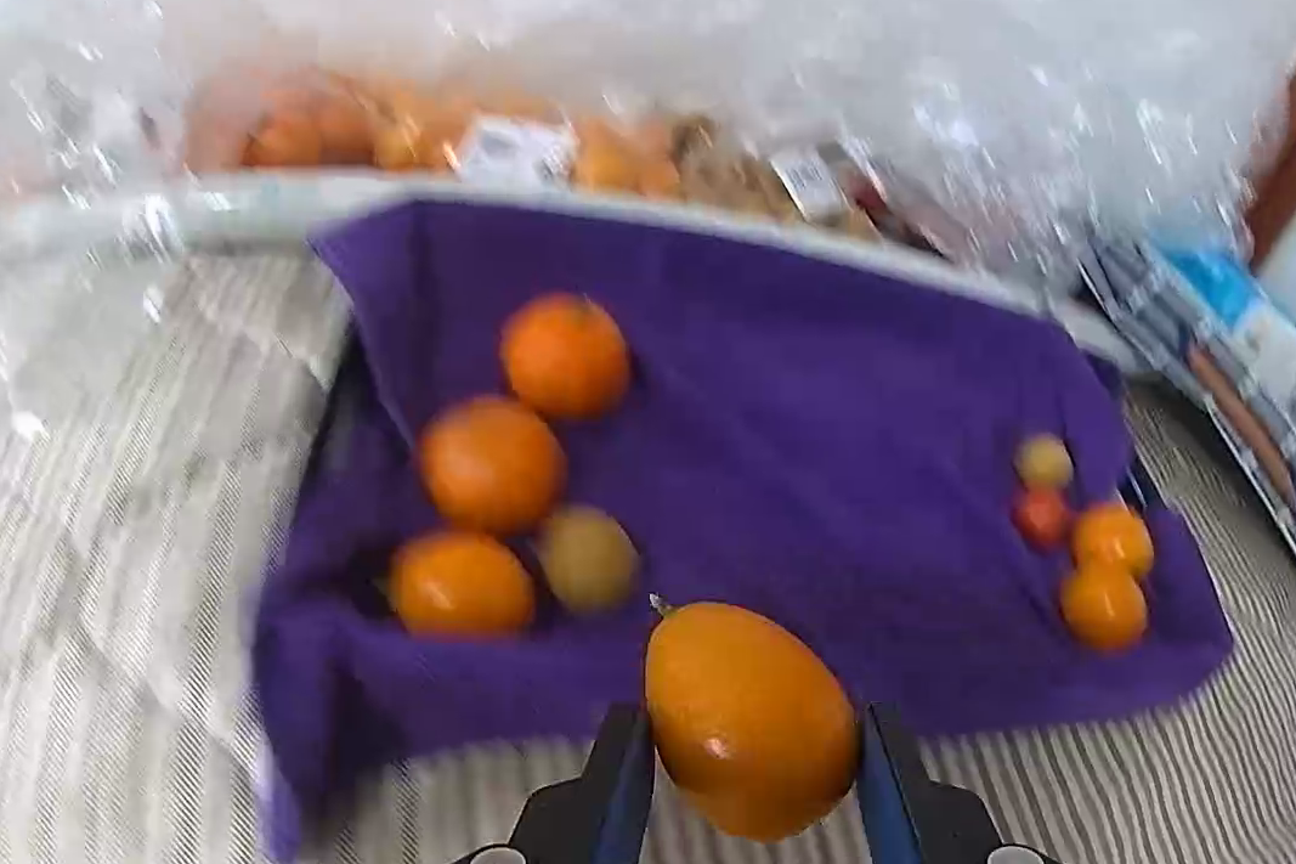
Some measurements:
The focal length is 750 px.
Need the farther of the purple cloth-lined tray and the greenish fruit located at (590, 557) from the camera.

the purple cloth-lined tray

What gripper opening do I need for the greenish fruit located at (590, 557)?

1.0 in

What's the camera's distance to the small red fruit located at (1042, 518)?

11.0 in

